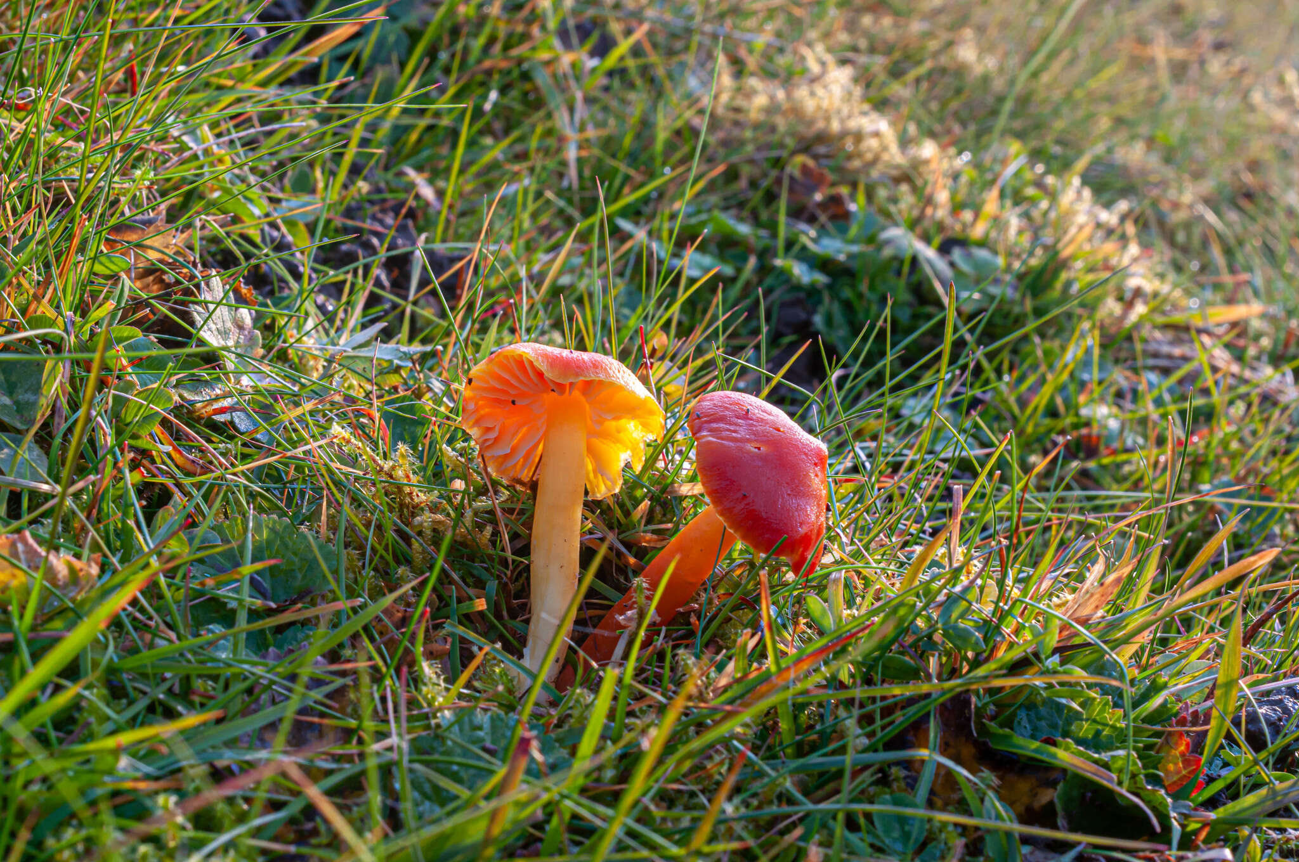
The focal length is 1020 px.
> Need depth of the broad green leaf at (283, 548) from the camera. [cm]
18.4 cm.
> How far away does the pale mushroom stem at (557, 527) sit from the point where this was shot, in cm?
19.8 cm.
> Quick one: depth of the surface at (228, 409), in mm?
213 mm.
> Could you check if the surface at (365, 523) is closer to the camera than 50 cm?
Yes.
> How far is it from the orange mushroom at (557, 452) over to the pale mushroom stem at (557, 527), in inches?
0.6 in.
